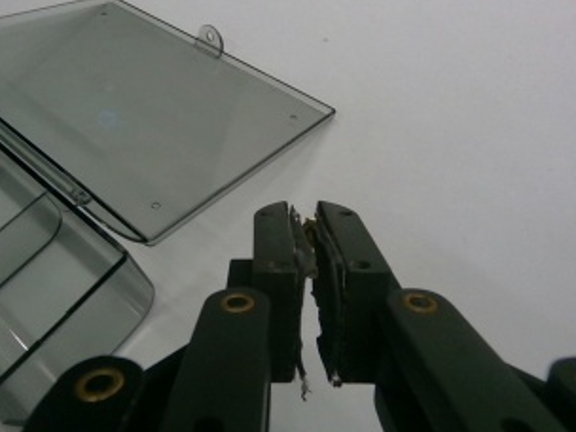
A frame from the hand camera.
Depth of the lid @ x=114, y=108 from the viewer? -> approximately 8.7in
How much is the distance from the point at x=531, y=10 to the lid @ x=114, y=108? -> approximately 10.2in
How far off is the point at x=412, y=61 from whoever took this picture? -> approximately 9.4in
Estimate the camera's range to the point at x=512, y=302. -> approximately 6.6in
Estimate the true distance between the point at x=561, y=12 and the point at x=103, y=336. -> approximately 12.3in
